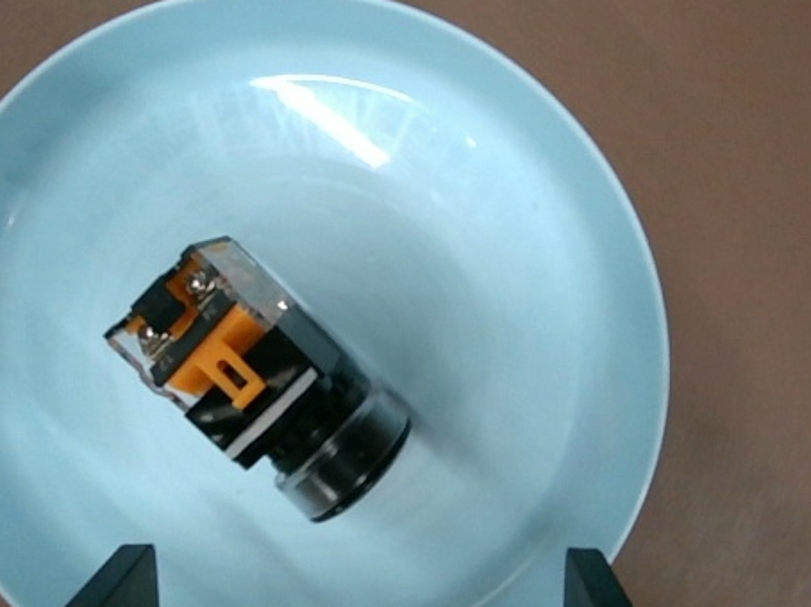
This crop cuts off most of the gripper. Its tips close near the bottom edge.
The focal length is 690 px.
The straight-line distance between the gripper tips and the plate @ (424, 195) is 9.7cm.
